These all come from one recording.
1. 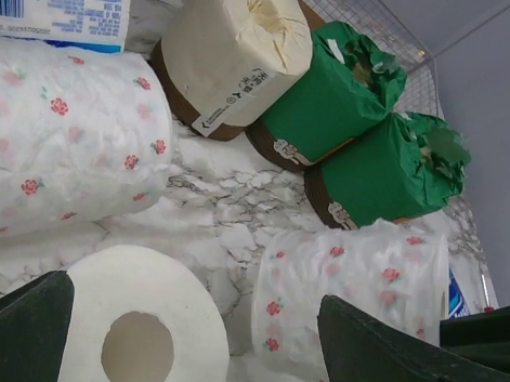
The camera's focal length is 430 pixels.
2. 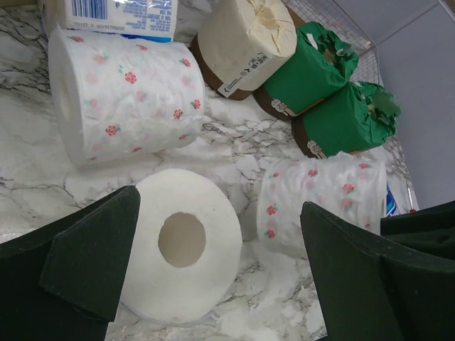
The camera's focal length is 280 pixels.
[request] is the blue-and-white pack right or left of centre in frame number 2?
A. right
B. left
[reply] B
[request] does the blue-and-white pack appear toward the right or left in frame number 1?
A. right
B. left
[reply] B
